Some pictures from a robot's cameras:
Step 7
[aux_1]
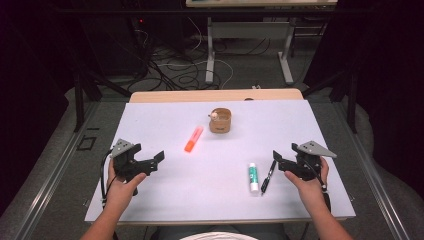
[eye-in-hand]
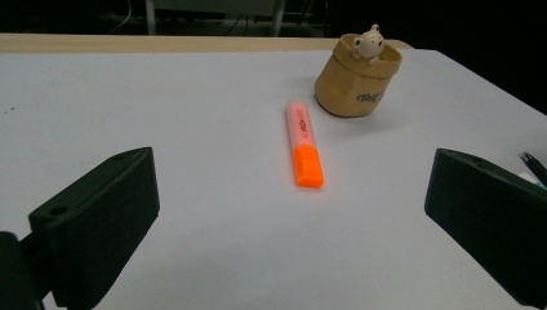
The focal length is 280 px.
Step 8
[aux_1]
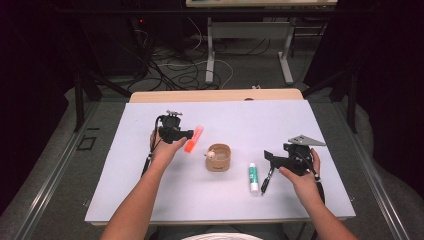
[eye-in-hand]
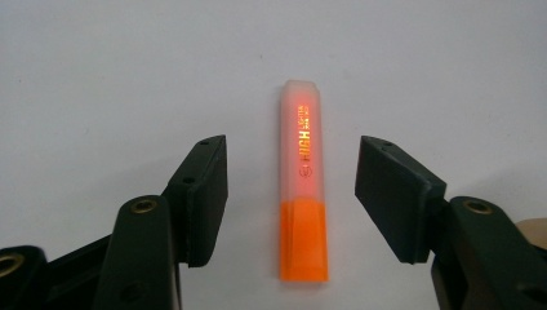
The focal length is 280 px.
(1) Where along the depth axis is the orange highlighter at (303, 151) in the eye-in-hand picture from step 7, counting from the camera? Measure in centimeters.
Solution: ~26.4 centimeters.
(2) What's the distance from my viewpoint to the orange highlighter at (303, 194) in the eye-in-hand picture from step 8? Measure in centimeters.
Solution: ~15.2 centimeters.
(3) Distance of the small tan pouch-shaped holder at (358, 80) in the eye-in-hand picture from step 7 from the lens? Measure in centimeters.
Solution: ~31.0 centimeters.
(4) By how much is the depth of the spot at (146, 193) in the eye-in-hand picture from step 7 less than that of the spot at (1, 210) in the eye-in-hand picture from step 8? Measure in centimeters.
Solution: 6.3 centimeters.
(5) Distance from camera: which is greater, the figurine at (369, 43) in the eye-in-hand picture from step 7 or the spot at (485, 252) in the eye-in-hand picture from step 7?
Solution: The figurine at (369, 43) in the eye-in-hand picture from step 7.
